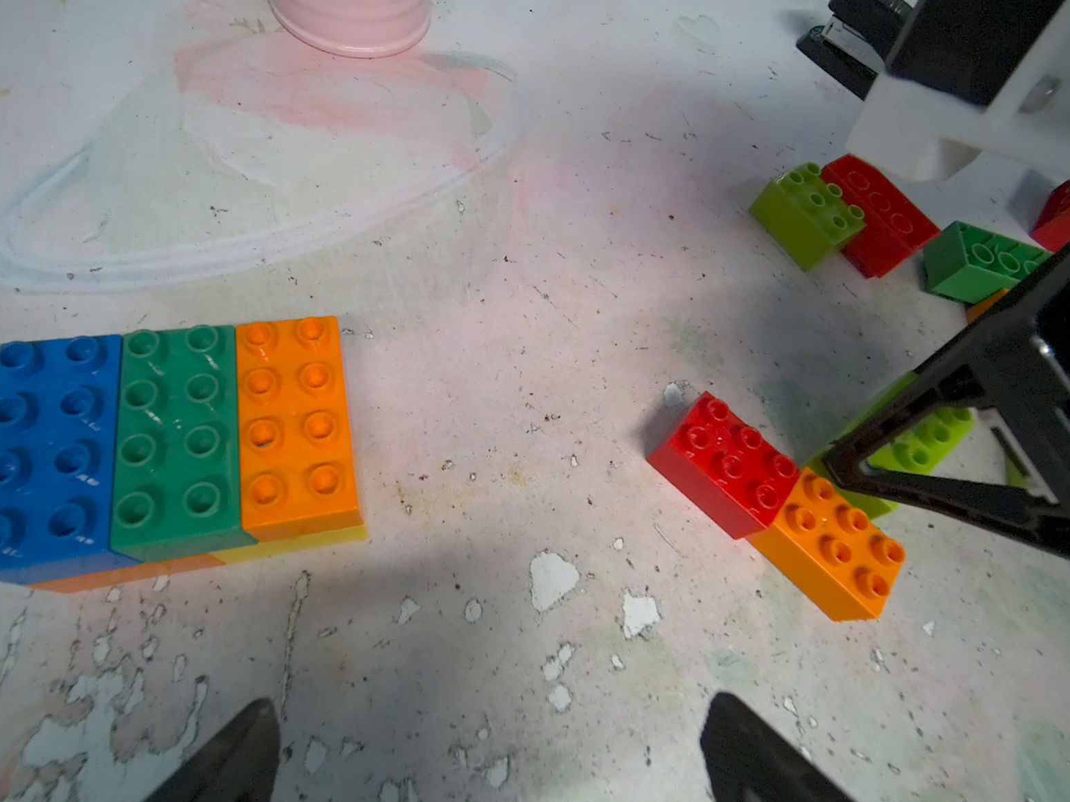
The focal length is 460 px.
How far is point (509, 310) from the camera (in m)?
0.213
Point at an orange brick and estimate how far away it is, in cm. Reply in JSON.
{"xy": [824, 543], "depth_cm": 17.3}
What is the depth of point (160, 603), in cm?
15.2
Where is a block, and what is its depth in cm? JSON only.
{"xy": [715, 458], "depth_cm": 17.8}
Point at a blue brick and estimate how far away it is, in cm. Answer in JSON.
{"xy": [38, 535], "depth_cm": 12.0}
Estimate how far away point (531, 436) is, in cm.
19.2
